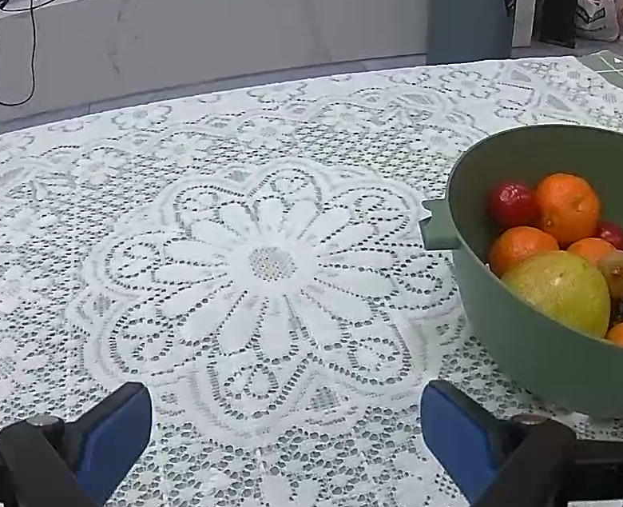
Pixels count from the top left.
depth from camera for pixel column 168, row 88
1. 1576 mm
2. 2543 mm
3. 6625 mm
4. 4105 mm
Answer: 1
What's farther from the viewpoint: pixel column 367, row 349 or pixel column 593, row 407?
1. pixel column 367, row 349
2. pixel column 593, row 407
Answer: 1
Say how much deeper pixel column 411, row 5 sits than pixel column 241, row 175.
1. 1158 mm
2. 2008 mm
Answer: 1
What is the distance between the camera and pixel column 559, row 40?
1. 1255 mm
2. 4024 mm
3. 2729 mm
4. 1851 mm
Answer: 4
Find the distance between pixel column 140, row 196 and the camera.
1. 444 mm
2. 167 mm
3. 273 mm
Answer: 1
